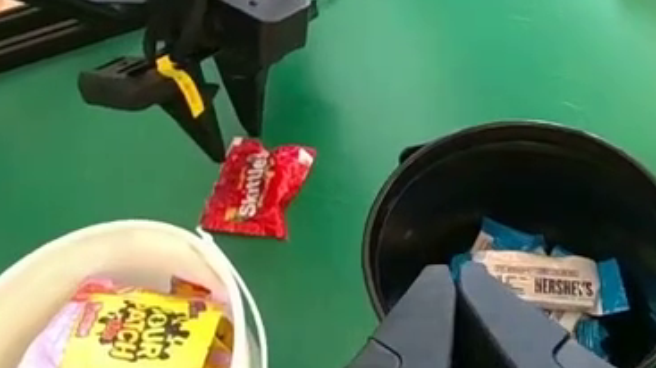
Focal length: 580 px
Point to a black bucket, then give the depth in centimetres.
535,261, 30.5 cm
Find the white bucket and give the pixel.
88,351
